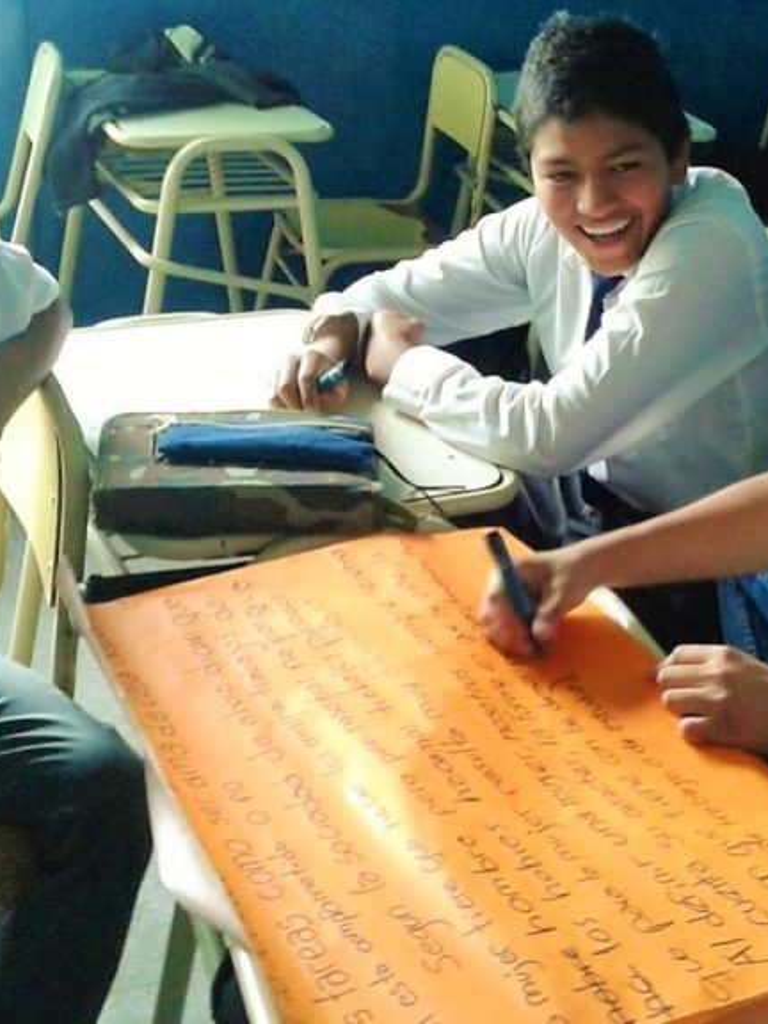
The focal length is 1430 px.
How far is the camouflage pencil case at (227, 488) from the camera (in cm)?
126.8
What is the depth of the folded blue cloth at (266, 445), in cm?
129.9
